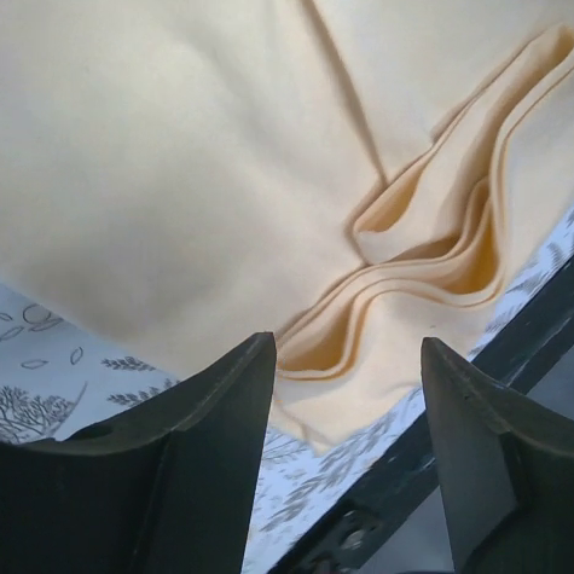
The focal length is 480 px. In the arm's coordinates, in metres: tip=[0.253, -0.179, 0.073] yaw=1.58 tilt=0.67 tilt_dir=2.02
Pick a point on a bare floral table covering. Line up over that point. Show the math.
Bare floral table covering: pixel (50, 380)
Going straight down, the gripper lands at: (270, 272)
Gap right in the image ~ -0.082 m
Gap up in the image ~ -0.016 m
Image right, in the arm's axes = (cos(yaw), sin(yaw)) = (cos(1.58), sin(1.58)) = (-0.009, 1.000)
Image up, in the arm's axes = (-sin(yaw), cos(yaw)) = (-1.000, -0.009)
Move = gap right * image right + gap up * image up = -0.082 * (-0.009, 1.000) + (-0.016) * (-1.000, -0.009) = (0.017, -0.082) m
New position = tip + move = (0.253, -0.179) + (0.017, -0.082) = (0.270, -0.261) m
Length of the move = sqrt(0.017**2 + (-0.082)**2) = 0.084 m
Lined up before moving (within 0.02 m)? 0.084 >= 0.02, so no
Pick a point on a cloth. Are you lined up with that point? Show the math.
Cloth: pixel (329, 172)
Going straight down, the gripper lands at: (270, 272)
Gap right in the image ~ 0.026 m
Gap up in the image ~ 0.036 m
Image right, in the arm's axes = (cos(yaw), sin(yaw)) = (cos(1.58), sin(1.58)) = (-0.009, 1.000)
Image up, in the arm's axes = (-sin(yaw), cos(yaw)) = (-1.000, -0.009)
Move = gap right * image right + gap up * image up = 0.026 * (-0.009, 1.000) + 0.036 * (-1.000, -0.009) = (-0.036, 0.026) m
New position = tip + move = (0.253, -0.179) + (-0.036, 0.026) = (0.217, -0.153) m
Length of the move = sqrt((-0.036)**2 + 0.026**2) = 0.044 m
Lined up (within 0.02 m)? 0.044 >= 0.02, so no
